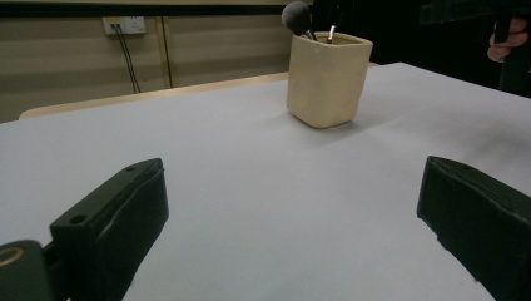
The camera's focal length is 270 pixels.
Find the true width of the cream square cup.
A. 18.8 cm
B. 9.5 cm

B. 9.5 cm

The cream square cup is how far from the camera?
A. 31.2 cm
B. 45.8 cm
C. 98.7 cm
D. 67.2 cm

A. 31.2 cm

